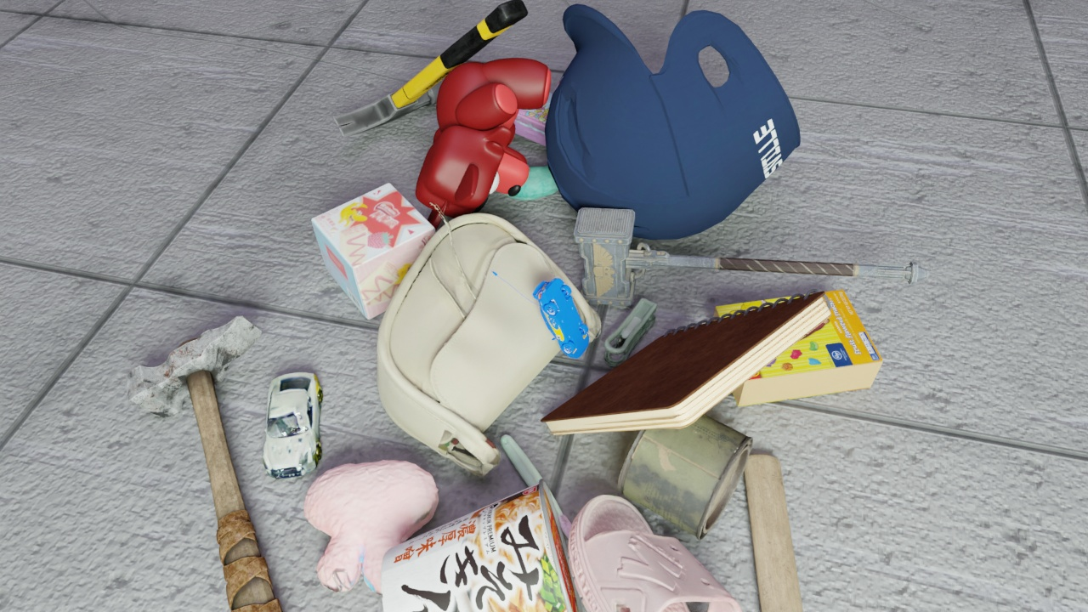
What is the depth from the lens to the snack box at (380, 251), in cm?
80.5
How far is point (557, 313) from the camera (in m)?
0.679
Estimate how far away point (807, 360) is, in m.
0.707
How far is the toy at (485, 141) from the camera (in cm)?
83.8
